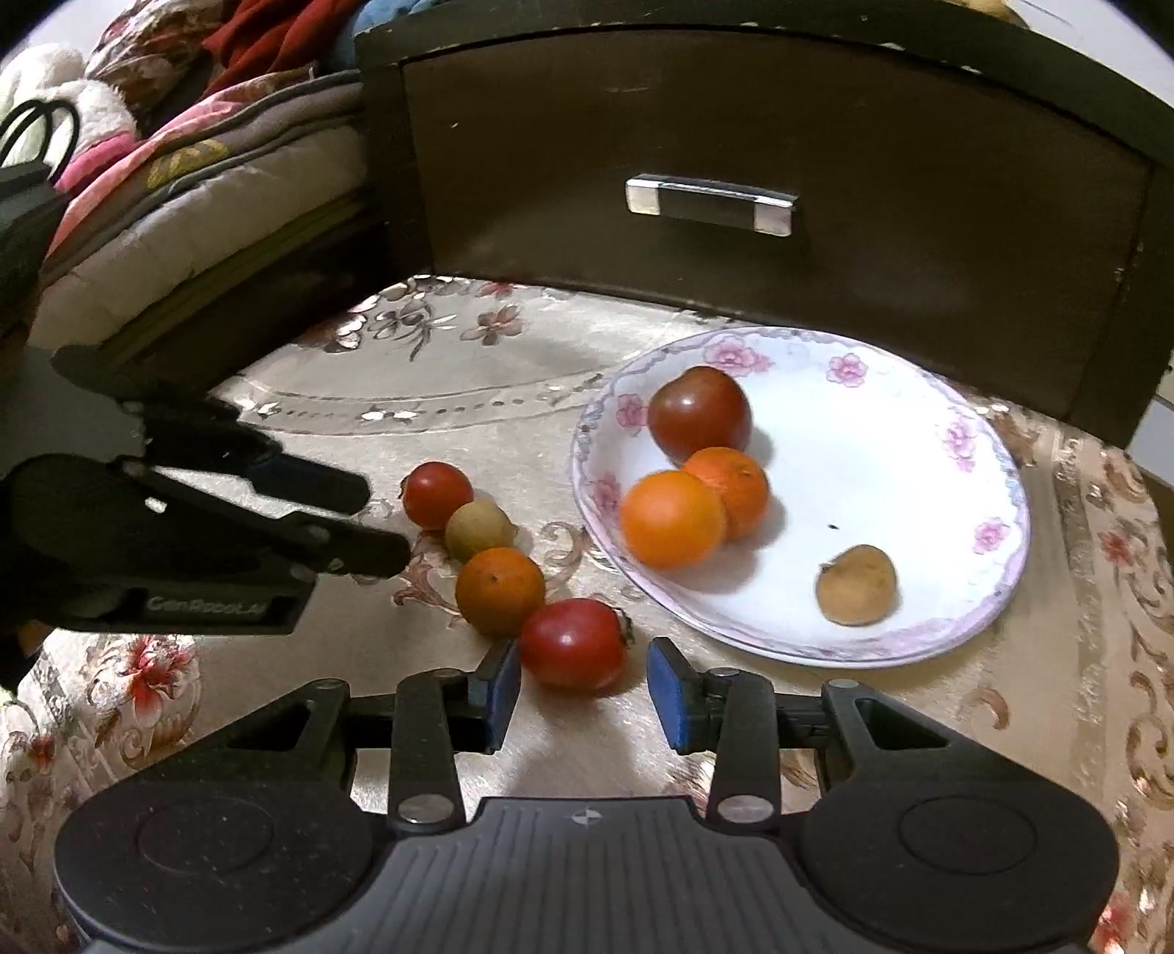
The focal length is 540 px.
First claim: the red tomato at column 572, row 643 is closer to the camera than the metal handle. Second claim: the metal handle is closer to the camera than the red tomato at column 572, row 643. Which should be rejected, the second claim or the first claim? Answer: the second claim
Would the camera flash's light be weaker by the time it reached the red tomato at column 572, row 643 than at the metal handle? Answer: no
